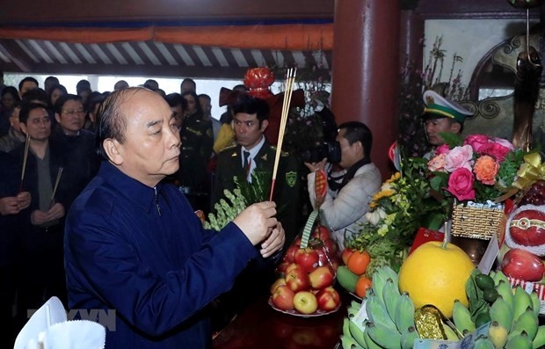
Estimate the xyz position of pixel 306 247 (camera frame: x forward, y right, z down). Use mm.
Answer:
(1945, 103, 223)

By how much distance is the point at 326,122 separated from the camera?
3541 mm

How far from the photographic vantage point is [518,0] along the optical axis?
1936 mm

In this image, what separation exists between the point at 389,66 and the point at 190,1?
3218 millimetres

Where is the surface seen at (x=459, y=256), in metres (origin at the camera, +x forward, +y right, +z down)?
(1.23, 0.36, 0.16)

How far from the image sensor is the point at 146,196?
4.58ft

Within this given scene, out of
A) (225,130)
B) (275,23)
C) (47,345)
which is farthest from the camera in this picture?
(275,23)

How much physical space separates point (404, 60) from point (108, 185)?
4.43 m

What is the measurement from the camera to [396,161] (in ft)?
6.57

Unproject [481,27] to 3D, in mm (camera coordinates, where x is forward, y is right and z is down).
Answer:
(5473, 1792, -1260)

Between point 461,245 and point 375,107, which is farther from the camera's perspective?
point 375,107

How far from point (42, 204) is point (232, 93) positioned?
1.16m

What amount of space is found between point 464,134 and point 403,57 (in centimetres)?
193

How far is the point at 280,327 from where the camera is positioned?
1.74 metres

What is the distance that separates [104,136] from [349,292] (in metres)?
0.99

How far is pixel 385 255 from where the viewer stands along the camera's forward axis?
1.88 m

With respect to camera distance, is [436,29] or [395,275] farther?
[436,29]

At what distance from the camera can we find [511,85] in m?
5.71

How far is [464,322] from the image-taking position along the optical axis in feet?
3.54

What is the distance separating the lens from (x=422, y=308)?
1099mm

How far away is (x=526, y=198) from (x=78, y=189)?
2496 millimetres

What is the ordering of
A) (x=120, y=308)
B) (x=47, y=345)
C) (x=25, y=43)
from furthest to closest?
(x=25, y=43)
(x=120, y=308)
(x=47, y=345)
